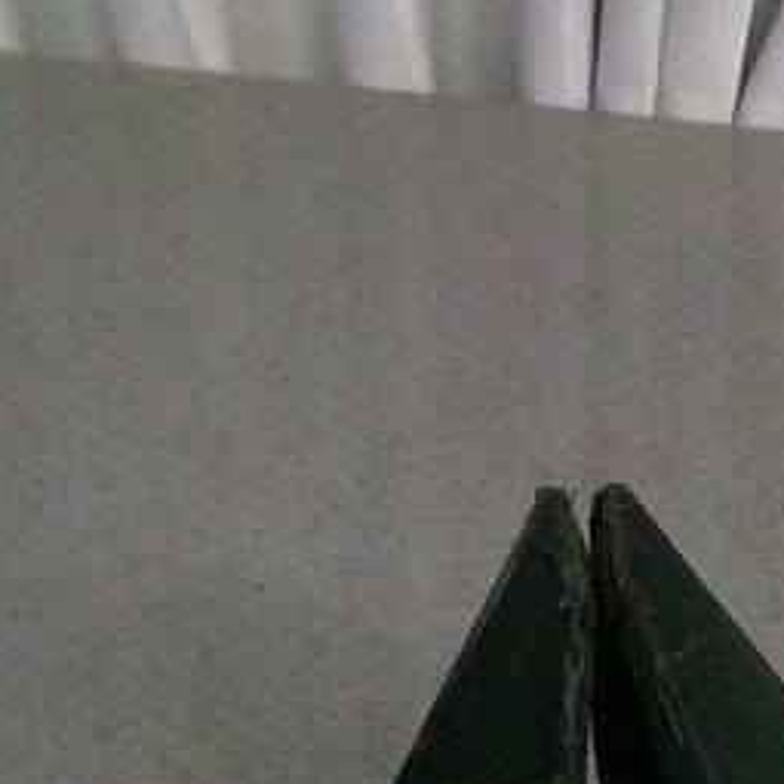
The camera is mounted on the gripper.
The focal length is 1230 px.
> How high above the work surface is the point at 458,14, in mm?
around 44mm
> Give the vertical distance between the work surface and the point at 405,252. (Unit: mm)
around 0mm
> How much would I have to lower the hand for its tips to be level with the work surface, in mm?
around 220mm
